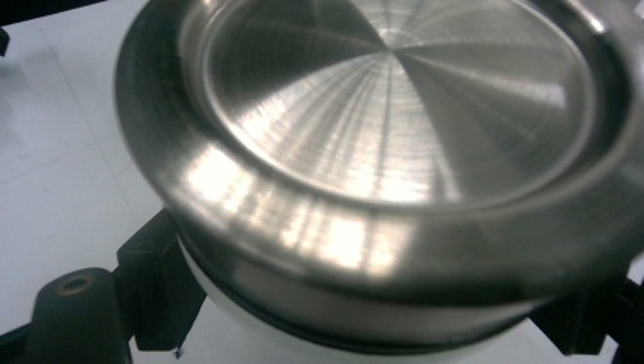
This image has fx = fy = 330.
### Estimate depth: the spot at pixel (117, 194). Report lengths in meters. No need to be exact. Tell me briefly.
The camera sees the spot at pixel (117, 194) at a depth of 0.22 meters.

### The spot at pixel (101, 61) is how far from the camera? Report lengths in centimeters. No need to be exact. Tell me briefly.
The z-distance from the camera to the spot at pixel (101, 61) is 32 centimeters.

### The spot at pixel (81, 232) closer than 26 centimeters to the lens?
Yes.

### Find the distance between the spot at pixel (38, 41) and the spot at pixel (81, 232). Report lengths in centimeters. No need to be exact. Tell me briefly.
Going straight from the spot at pixel (38, 41) to the spot at pixel (81, 232) covers 26 centimeters.

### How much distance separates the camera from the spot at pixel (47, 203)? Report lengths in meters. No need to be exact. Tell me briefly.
In this image, the depth of the spot at pixel (47, 203) is roughly 0.21 meters.

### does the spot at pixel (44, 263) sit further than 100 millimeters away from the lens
Yes.

